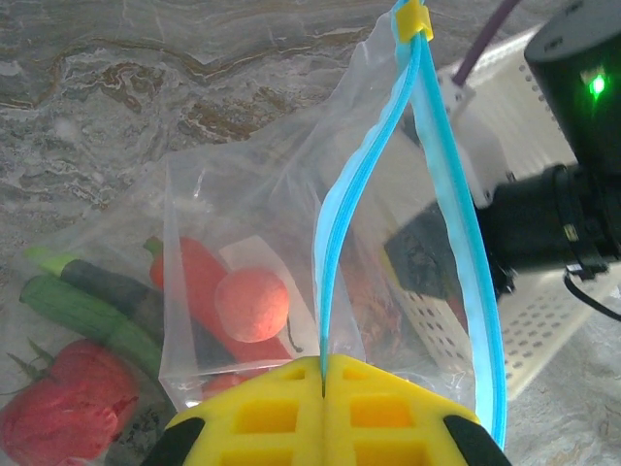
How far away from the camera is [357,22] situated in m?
0.432

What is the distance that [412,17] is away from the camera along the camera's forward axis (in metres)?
0.128

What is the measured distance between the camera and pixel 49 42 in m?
0.319

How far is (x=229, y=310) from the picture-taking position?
257mm

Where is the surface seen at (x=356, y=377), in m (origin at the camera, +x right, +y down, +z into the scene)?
(0.009, 0.030, 0.079)

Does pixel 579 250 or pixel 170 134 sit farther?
pixel 170 134

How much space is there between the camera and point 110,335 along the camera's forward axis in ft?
0.836

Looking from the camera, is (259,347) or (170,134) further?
(170,134)

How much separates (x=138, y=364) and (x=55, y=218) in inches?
5.19

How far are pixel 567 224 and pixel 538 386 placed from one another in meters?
0.285

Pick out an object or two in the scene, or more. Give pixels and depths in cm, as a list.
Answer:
- yellow slider [414, 19]: 12.7 cm
- tomato [63, 408]: 21.4 cm

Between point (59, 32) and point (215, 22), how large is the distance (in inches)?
5.35

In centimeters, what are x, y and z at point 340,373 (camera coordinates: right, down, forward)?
(0.5, 2.9, 8.0)

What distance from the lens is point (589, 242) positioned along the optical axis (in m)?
0.189

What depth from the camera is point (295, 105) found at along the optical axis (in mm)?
381

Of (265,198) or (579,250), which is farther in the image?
(265,198)

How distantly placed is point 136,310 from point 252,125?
0.633 ft

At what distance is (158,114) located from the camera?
0.335m
